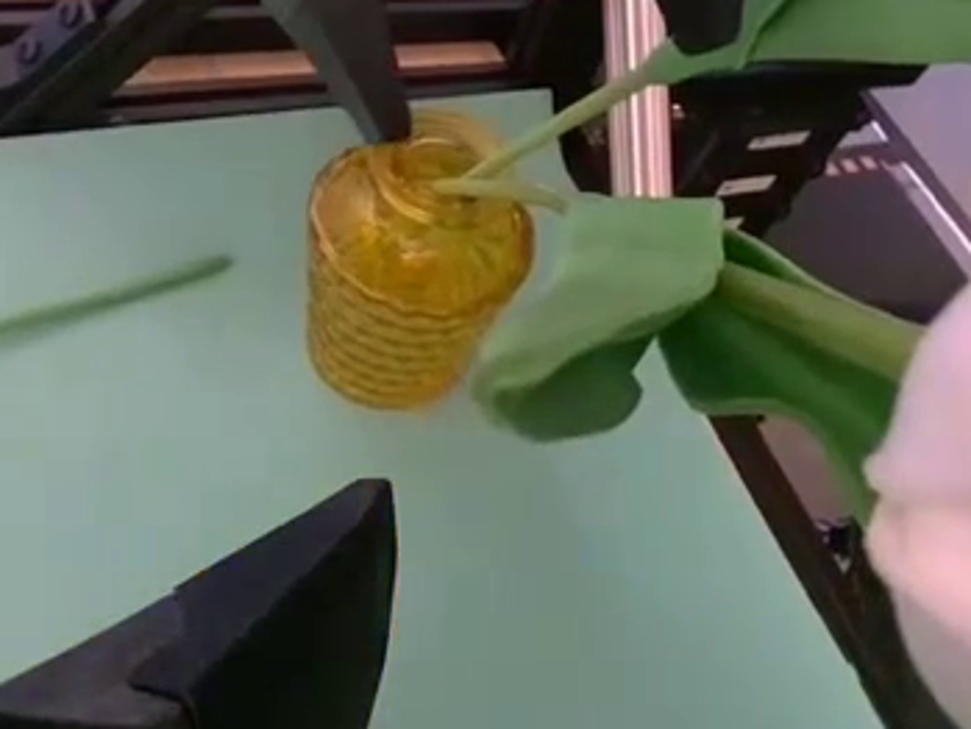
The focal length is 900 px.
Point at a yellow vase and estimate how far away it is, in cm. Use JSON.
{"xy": [404, 274], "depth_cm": 27.2}
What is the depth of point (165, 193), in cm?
33.6
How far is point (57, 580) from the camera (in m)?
0.263
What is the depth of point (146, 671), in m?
0.062
